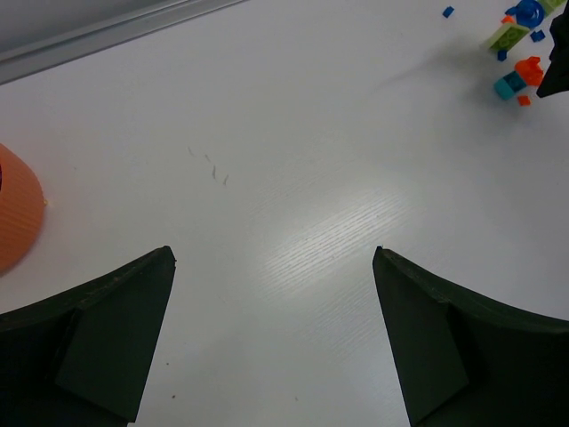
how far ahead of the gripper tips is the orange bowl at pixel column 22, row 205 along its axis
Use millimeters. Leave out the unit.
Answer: 136
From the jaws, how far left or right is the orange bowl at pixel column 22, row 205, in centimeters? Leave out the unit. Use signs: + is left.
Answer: +24.2
